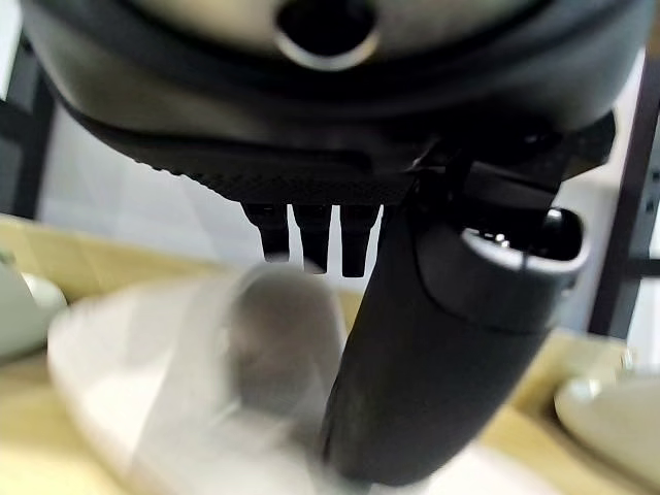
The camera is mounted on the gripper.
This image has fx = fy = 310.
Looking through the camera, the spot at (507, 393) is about 7 cm away.
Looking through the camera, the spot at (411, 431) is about 7 cm away.
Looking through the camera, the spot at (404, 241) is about 6 cm away.
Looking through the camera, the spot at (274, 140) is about 5 cm away.
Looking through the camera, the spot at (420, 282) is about 6 cm away.
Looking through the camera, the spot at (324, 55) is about 4 cm away.
